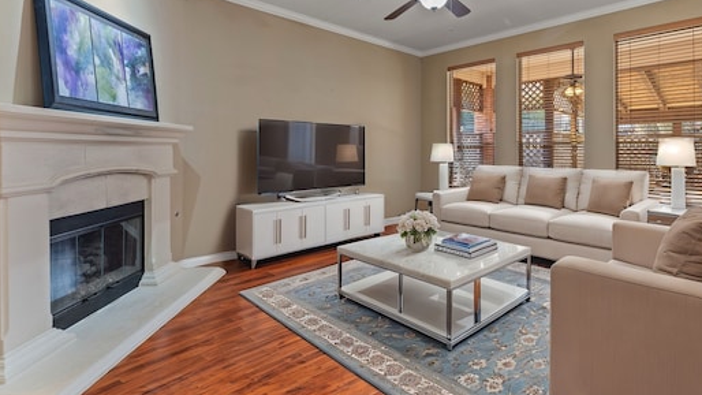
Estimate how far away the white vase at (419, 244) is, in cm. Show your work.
Edge pixels: (404, 241), (431, 243)
Real size ≈ 20.0 cm
Apparent size = √((431 − 404)² + (243 − 241)²) = 27 px
Focal length ≈ 380 px
Distance from the camera = focal length × real size ÷ apparent size = 380 × 20.0 ÷ 27 = 281.5 cm
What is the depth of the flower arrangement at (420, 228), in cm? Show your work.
Edge pixels: (396, 227), (438, 227)
Real size ≈ 31.4 cm
Apparent size = 438 − 396 = 42 px
Distance from the camera = focal length × real size ÷ apparent size = 380 × 31.4 ÷ 42 = 284.1 cm
